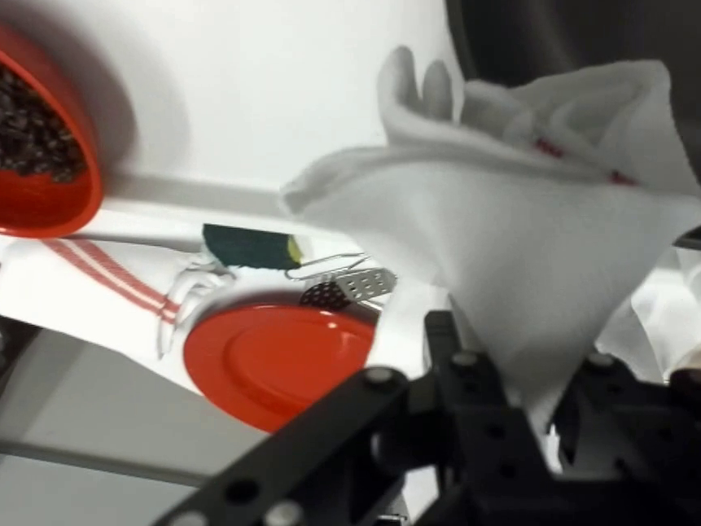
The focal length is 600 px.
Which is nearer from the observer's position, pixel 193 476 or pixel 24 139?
pixel 24 139

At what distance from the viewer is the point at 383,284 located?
46.8cm

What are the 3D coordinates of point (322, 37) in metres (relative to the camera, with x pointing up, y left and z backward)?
(0.123, 0.015, -0.329)

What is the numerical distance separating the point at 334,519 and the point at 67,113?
0.972ft

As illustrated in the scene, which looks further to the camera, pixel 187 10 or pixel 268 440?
pixel 187 10

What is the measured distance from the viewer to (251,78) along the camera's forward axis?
357mm

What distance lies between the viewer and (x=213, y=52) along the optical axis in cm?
34.9

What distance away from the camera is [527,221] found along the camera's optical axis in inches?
5.34

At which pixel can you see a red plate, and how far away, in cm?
[278,364], 58.9 cm

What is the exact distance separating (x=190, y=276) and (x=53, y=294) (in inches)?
4.60

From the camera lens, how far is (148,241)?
0.48 m

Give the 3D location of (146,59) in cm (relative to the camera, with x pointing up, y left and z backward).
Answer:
(12.0, 12.0, -36.1)

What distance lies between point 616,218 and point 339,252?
321mm

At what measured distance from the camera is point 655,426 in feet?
0.33

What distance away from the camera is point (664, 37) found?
0.946ft

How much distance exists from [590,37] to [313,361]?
1.250 ft

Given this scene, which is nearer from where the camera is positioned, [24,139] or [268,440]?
[268,440]

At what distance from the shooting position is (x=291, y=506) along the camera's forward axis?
3.43 inches
